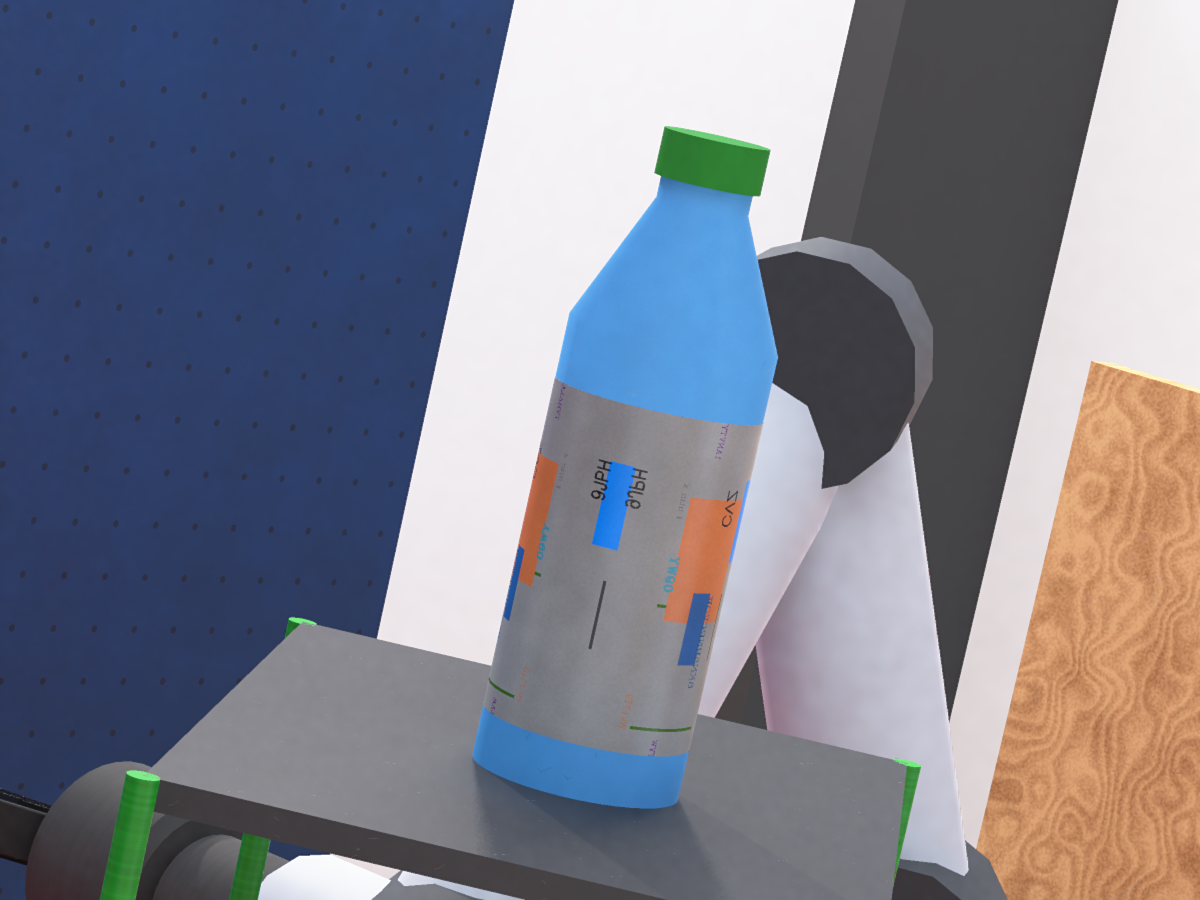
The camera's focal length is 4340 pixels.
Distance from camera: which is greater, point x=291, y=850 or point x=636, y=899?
Point x=291, y=850

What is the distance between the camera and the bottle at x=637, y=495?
3.9 feet

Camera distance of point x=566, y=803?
3.9 feet

